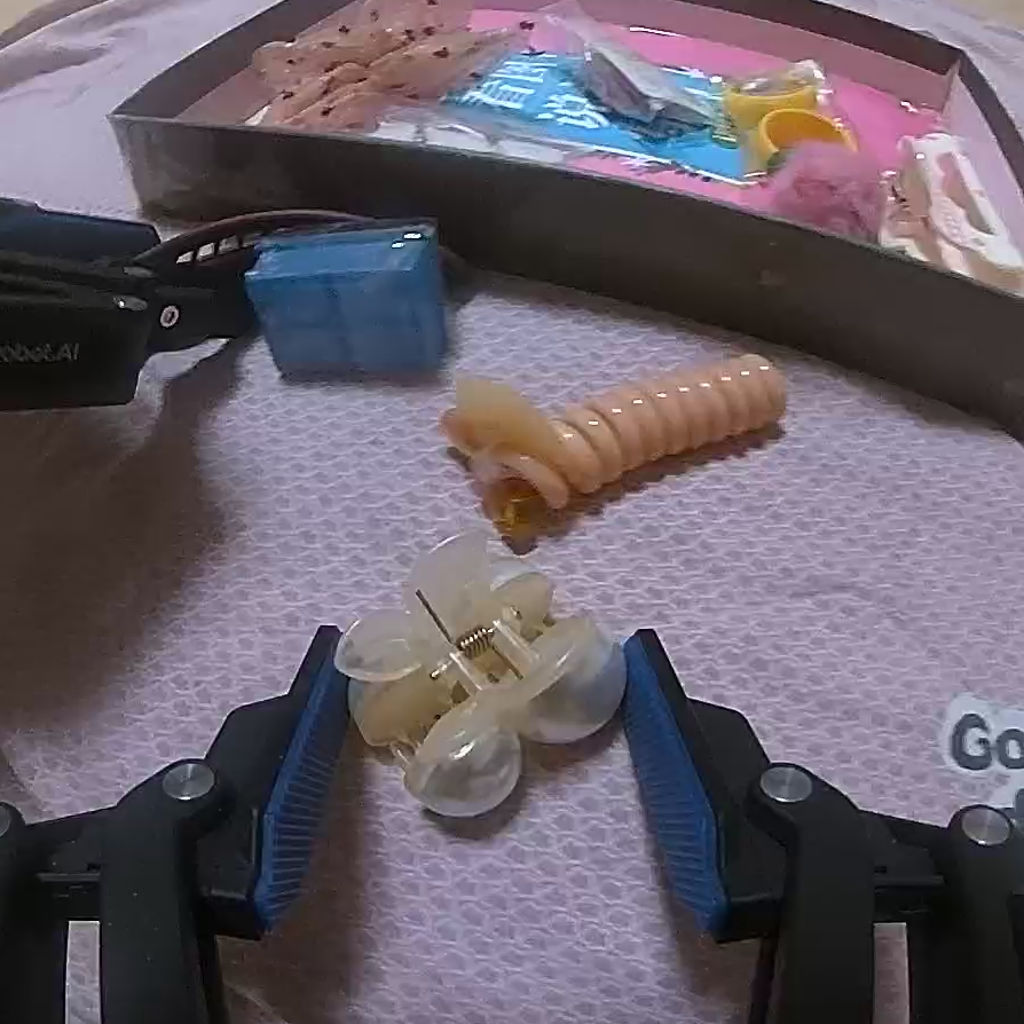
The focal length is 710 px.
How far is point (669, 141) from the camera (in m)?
0.23
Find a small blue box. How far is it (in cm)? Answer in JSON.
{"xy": [343, 301], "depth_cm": 15.2}
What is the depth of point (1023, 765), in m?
0.11
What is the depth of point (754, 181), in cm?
21.2
